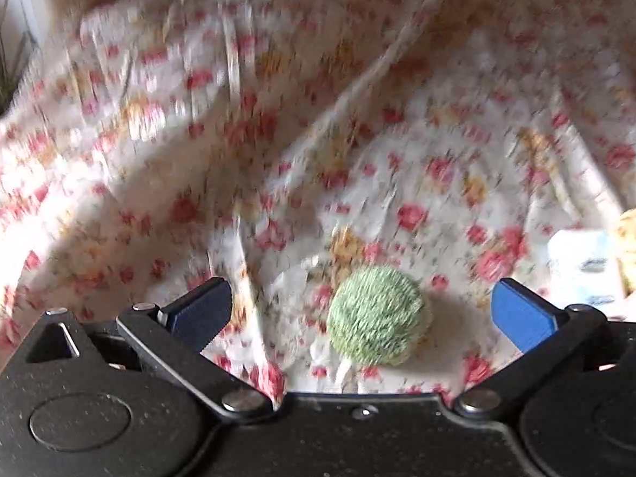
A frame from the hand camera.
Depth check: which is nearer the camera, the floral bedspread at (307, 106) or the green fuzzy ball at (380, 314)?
The green fuzzy ball.
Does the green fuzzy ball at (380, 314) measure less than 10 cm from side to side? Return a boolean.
True
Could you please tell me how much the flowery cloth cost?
Sorry, the photo can't show its price.
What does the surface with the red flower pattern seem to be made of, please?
It seems to be made of fabric.
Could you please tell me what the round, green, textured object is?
It looks like a fuzzy green ball, possibly a pom-pom or a toy vegetable such as broccoli.
